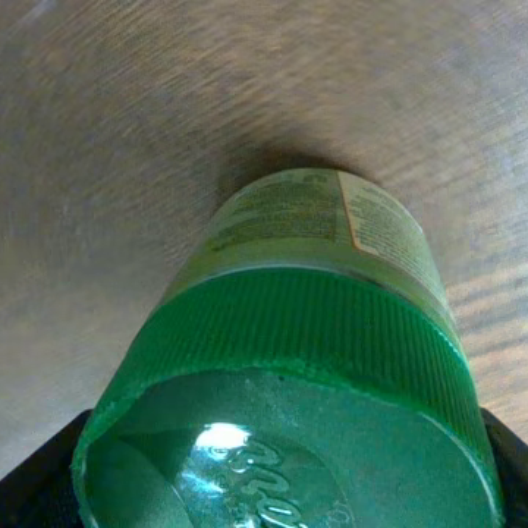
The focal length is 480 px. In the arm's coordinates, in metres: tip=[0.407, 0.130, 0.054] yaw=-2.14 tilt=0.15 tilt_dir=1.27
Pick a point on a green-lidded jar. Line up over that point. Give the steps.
Green-lidded jar: at (286, 418)
Spot straight below the gripper: (307, 287)
Gap right in the picture ≈ 0.005 m (measured parallel to the ground, though from here the point appears left of the landing spot)
Gap up in the picture ≈ 0.027 m (measured parallel to the ground, though from here the point appears below the landing spot)
Picture right, in the arm's axes = (cos(yaw), sin(yaw)) = (cos(-2.14), sin(-2.14)) = (-0.539, -0.842)
Picture up, in the arm's axes = (-sin(yaw), cos(yaw)) = (0.842, -0.539)
Move = gap right * picture right + gap up * picture up = 0.005 * (-0.539, -0.842) + 0.027 * (0.842, -0.539) = (0.020, -0.019) m
New position = tip + move = (0.407, 0.130) + (0.020, -0.019) = (0.427, 0.111) m
Distance to move = sqrt(0.020^2 + (-0.019)^2) = 0.028 m
Lined up to begin with (within 0.02 m)? 0.028 >= 0.02, so no
